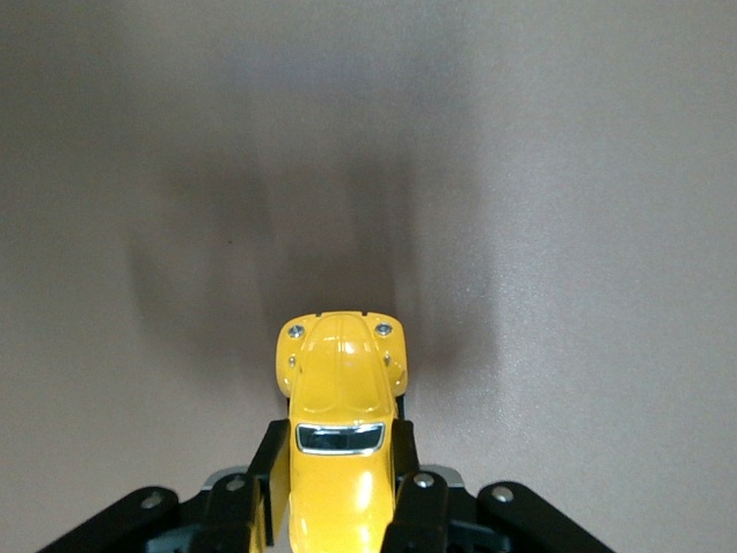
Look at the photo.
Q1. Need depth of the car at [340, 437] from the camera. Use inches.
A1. About 5.3 inches

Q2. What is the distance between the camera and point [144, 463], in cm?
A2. About 19.1 centimeters

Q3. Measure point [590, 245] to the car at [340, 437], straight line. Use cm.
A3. About 11.1 centimeters

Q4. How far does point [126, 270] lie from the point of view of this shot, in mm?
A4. About 181 millimeters

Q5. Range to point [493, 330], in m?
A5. About 0.170 meters

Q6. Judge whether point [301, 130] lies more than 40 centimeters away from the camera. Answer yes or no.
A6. No

